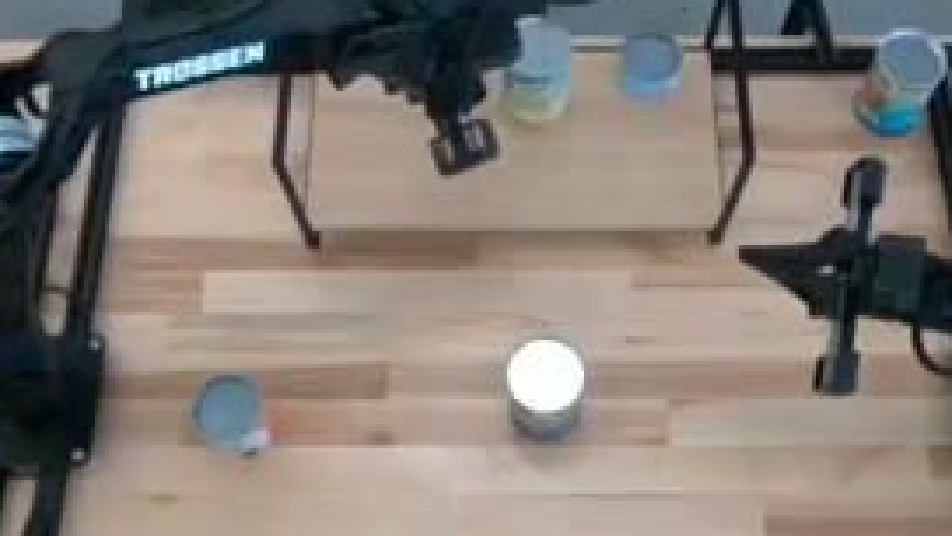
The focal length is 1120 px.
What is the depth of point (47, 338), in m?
0.912
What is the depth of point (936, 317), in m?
0.837
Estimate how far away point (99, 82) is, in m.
0.703
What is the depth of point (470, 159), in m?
0.937
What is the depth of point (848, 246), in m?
0.844
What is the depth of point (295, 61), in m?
0.790
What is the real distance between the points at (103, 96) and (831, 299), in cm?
53.0
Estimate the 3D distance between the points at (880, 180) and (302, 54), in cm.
43.8
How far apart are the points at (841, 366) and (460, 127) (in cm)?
36.1
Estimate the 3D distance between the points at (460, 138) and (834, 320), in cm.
33.6
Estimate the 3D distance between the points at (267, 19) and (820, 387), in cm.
47.9
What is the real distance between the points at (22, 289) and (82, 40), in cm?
23.2
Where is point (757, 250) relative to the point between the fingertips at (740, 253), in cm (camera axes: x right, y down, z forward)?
1.2, -0.3, -0.7
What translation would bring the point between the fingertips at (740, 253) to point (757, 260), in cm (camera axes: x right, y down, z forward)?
1.2, 0.5, -0.9
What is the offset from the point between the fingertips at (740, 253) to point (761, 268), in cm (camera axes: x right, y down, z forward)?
1.4, 1.0, -0.9
